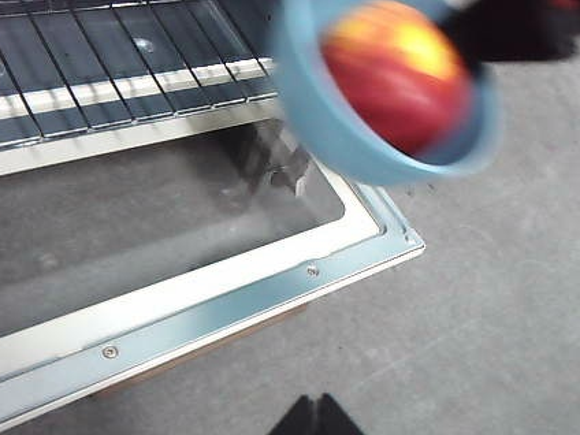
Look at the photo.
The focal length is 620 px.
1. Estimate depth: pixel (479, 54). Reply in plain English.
Relative to the camera, pixel (479, 54) sits at a depth of 30.5cm.
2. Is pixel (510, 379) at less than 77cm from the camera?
yes
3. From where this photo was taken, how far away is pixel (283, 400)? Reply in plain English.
The distance from the camera to pixel (283, 400) comes out to 35.5cm.
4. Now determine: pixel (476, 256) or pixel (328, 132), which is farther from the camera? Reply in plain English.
Of the pair pixel (476, 256) and pixel (328, 132), the one farther out is pixel (476, 256).
